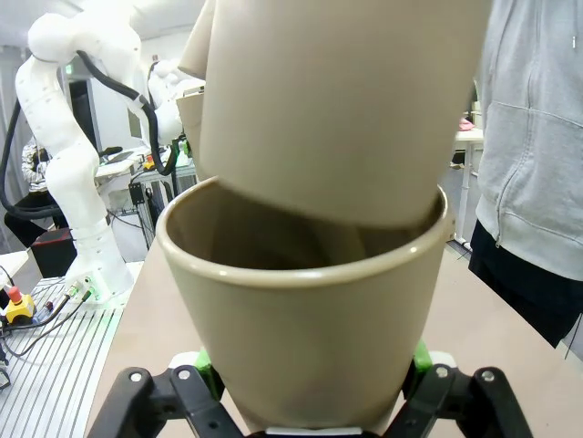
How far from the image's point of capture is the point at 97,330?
0.667 metres

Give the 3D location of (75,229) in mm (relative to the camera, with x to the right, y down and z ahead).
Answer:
(-538, 4, 705)

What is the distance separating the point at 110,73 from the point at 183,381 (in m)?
0.797

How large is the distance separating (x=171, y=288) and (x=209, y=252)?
0.507m

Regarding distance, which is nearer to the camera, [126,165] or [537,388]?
[537,388]

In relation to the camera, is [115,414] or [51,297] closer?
[115,414]

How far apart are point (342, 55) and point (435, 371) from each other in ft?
0.310

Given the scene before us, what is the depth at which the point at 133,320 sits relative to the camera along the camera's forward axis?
1.585 ft

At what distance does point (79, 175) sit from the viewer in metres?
0.635

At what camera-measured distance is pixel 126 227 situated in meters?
2.384

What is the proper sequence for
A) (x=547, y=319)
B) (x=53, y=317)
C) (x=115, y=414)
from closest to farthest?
(x=115, y=414), (x=547, y=319), (x=53, y=317)

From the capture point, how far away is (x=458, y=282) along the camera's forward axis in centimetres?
49.6

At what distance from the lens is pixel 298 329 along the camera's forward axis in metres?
0.065

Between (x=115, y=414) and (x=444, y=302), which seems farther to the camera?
(x=444, y=302)

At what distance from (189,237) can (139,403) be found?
0.052 metres

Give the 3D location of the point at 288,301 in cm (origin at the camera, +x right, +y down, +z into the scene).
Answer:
(-0.1, 1.4, 6.1)

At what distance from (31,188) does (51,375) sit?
2923 millimetres

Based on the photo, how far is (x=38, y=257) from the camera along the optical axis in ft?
6.127

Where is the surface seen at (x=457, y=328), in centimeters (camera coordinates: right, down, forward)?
(22.7, 13.8, 39.9)

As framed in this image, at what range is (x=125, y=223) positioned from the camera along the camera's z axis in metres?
2.344

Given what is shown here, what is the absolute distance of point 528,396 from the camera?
0.271 meters

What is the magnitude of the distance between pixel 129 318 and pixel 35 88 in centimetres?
56.2

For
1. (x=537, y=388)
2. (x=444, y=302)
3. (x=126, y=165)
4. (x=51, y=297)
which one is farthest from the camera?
(x=126, y=165)
